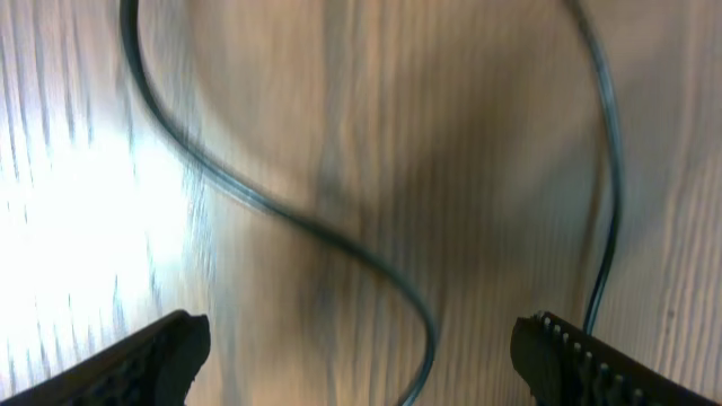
### What's the z-distance of pixel (x=315, y=64) from the camera in meters? No need to be exact. Just the number.
0.15

### How far away does pixel (x=352, y=45) sit from the point where this was shot in meters? No need to be exact. Just the number.
0.15

### How far does the camera sit from pixel (x=121, y=247) in meters? No need to be exact. Just the number.
0.14

